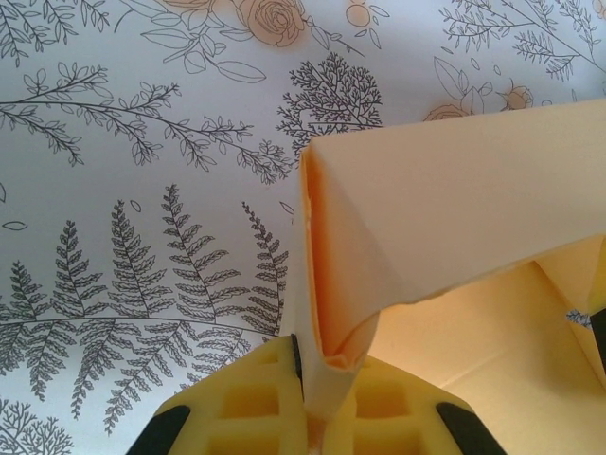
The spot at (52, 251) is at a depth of 12.9 cm.
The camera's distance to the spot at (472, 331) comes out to 14.7 cm.
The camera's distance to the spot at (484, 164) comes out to 7.2 cm.
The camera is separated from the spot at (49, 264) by 12.9 cm.
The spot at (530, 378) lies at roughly 14.5 cm from the camera.
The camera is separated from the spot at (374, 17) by 17.9 cm.
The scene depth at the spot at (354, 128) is 17.2 cm.
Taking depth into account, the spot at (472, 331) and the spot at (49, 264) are 16.0 cm apart.
